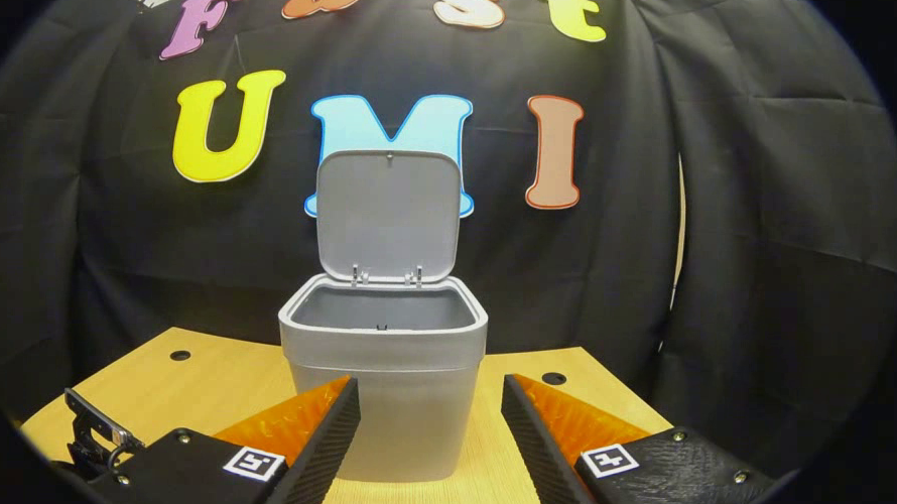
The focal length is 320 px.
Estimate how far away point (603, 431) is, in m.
0.085
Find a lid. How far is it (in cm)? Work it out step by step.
Location: (388, 203)
Edges: (317, 216), (458, 216)
Span in the image = 458 - 317 = 141 px
Actual span ≈ 18.9 cm
Distance from the camera = focal length × actual span / span in the image = 320 × 18.9 / 141 = 42.9 cm
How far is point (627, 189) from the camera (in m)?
0.659
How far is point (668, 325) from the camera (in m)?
0.657
